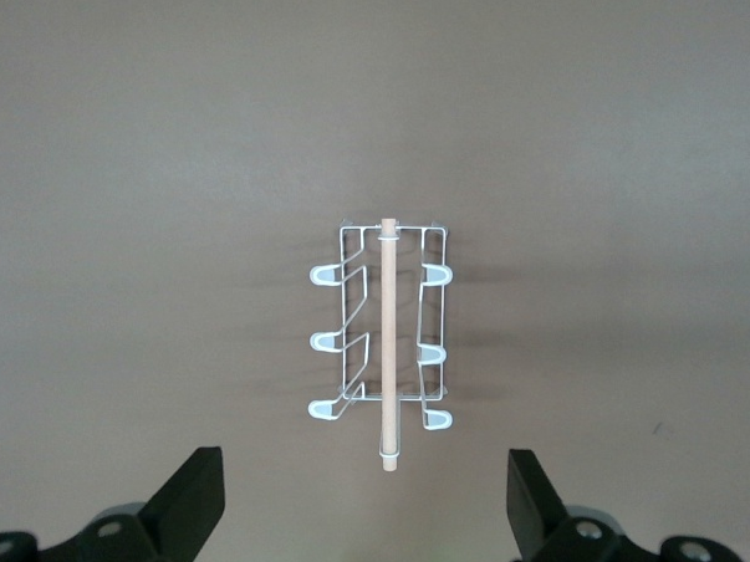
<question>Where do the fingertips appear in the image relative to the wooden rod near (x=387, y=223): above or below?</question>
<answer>In the image, the fingertips are below the wooden rod near (x=387, y=223).</answer>
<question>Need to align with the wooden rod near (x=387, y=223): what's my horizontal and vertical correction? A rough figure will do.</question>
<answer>In the wrist camera view, aligning the jaws with the wooden rod near (x=387, y=223) takes a move of 0 cm to the right and 10 cm up.</answer>
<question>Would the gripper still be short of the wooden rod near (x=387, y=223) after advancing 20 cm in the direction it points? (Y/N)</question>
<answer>Y</answer>
